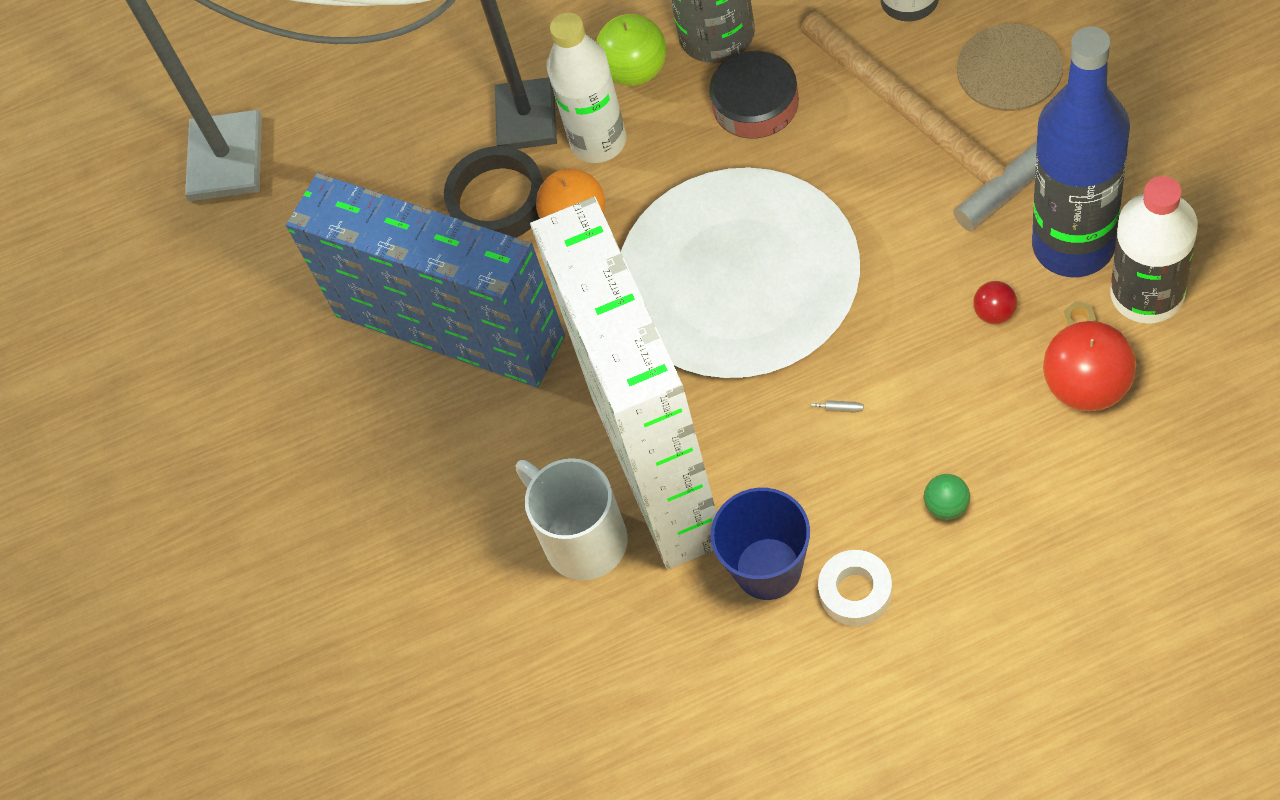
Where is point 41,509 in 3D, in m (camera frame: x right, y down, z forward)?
(-0.559, 0.102, 1.902)

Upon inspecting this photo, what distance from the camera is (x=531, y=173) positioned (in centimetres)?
196.9

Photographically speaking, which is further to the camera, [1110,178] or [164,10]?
[164,10]

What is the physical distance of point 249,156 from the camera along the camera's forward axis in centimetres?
203.9

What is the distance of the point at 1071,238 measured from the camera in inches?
70.93

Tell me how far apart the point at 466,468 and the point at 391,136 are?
15.24 inches

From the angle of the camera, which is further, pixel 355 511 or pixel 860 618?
pixel 355 511

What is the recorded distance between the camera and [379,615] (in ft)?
5.914

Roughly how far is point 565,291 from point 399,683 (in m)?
0.414

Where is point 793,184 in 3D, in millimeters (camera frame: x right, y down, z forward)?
(145, -204, 1927)

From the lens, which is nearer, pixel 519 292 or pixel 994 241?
pixel 519 292

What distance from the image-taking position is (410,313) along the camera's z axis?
186.2 cm

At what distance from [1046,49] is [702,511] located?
0.611m

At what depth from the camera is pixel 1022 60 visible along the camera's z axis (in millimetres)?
1972

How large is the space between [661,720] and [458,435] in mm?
339

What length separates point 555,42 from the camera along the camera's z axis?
1855 mm

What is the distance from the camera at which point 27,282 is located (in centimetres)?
202.5
